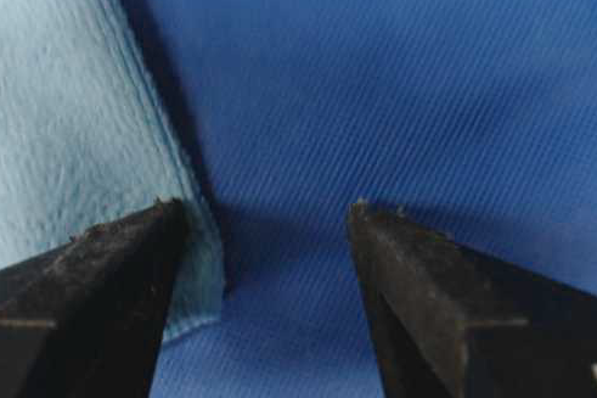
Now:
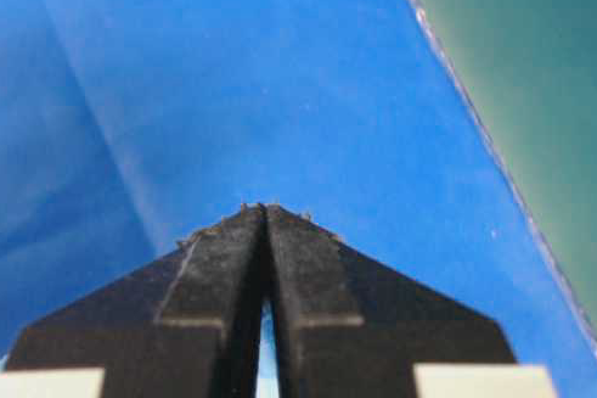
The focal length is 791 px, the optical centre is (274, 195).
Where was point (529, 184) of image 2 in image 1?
out of view
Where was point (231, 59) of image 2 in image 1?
out of view
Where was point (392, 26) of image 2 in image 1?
out of view
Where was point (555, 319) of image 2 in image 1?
out of view
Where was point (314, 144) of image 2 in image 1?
out of view
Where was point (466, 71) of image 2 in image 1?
out of view
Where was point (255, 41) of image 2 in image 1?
out of view
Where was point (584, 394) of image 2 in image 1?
out of view
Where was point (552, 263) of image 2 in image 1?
out of view
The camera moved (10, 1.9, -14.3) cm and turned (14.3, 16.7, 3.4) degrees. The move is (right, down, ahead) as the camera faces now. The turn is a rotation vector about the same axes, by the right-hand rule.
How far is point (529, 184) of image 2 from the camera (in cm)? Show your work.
Same point in image 1: out of view, so can't triangulate
Depth ≈ 36.9 cm
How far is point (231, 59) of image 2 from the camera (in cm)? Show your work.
Same point in image 1: out of view, so can't triangulate
Depth ≈ 35.9 cm
